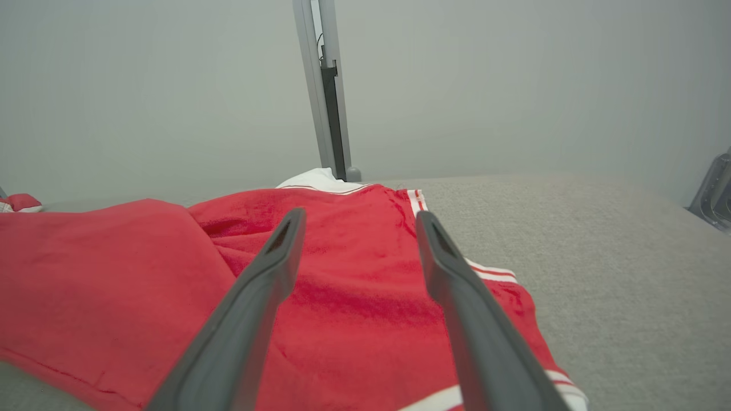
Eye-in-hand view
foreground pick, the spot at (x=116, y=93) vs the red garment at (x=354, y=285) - The red garment at (x=354, y=285).
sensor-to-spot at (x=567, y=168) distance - 0.698 m.
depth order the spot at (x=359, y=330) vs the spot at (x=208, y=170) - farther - The spot at (x=208, y=170).
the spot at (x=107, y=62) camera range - 0.602 m.
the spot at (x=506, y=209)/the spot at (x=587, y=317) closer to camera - The spot at (x=587, y=317).
